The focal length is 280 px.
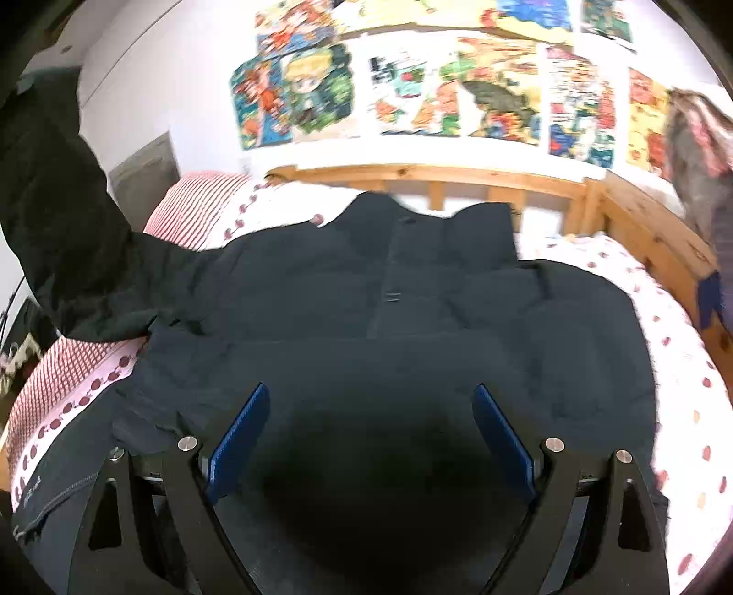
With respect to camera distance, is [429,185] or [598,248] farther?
[429,185]

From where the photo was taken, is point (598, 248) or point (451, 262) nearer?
point (451, 262)

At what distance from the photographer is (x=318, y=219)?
1.299ft

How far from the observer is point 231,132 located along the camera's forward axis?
86.2cm

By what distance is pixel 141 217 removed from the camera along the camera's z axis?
1299mm

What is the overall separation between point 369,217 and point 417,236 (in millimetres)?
60

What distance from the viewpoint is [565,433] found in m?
0.142

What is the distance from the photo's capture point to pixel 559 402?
0.527 ft

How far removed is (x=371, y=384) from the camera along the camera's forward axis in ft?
0.639

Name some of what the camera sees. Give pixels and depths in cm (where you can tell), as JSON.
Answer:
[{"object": "red-striped cover", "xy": [54, 366]}, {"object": "large dark navy padded jacket", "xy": [412, 311], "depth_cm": 25.1}, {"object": "pink-spotted white sheet", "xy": [687, 366]}]

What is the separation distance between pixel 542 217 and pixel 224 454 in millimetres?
937

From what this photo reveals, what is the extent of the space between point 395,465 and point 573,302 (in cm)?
21.2

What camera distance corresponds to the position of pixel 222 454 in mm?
61

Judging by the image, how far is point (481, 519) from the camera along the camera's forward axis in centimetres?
11.2

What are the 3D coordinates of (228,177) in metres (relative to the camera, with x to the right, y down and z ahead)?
(-0.250, -0.231, 0.417)

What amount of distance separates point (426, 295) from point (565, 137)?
2.550ft

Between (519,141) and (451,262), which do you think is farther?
(519,141)

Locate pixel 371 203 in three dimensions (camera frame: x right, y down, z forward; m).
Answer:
(0.003, -0.123, 0.320)
